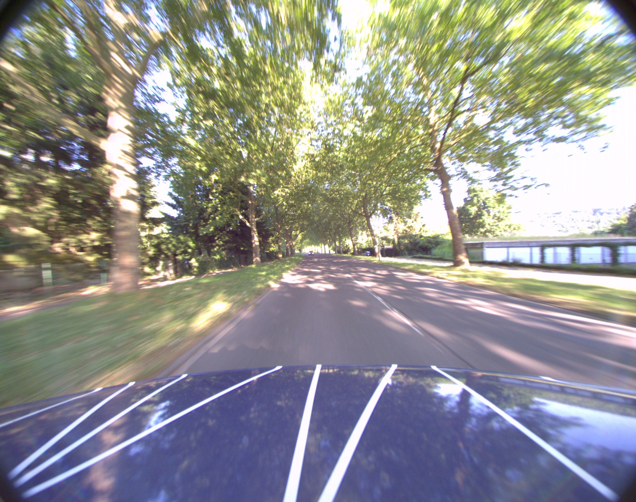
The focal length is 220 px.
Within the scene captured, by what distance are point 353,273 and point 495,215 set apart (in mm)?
45421

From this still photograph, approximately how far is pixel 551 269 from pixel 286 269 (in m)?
17.3

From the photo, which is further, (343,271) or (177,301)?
(343,271)

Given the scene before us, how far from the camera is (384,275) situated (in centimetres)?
1274

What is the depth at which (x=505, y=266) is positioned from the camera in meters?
17.1

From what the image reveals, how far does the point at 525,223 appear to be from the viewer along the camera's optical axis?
142ft

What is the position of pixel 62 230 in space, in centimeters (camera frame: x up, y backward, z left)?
(122, -1162, 1338)

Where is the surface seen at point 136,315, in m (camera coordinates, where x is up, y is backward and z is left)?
(-1.46, -5.24, 4.29)

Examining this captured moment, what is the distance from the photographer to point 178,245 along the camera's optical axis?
671 inches

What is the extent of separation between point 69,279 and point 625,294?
23497mm

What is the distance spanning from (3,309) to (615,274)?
26.1 meters

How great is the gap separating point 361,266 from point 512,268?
35.8 feet

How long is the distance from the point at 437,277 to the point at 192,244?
1819 cm

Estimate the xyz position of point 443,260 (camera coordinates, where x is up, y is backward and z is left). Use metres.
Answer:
(-0.78, -25.24, -14.06)

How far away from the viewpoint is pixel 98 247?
14.5 meters

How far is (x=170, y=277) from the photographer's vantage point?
693 inches

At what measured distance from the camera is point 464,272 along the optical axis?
11645 millimetres

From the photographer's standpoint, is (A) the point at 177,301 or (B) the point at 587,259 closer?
(A) the point at 177,301

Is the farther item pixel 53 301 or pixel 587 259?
pixel 587 259

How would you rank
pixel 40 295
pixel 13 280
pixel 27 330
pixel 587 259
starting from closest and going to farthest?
1. pixel 27 330
2. pixel 13 280
3. pixel 40 295
4. pixel 587 259

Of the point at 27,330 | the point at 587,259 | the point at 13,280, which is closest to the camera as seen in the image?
the point at 27,330

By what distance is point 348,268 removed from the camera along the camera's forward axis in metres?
18.0

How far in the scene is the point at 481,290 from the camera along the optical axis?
772 cm
